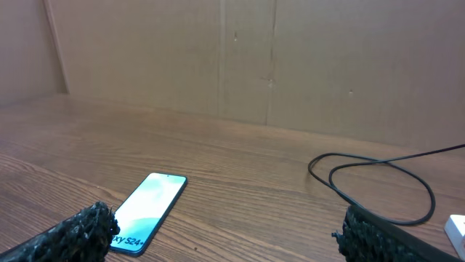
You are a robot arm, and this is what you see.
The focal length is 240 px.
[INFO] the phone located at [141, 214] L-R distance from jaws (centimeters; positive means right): -13.1
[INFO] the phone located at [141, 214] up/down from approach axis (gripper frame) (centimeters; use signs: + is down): 18.3
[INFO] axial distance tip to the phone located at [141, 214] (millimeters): 187
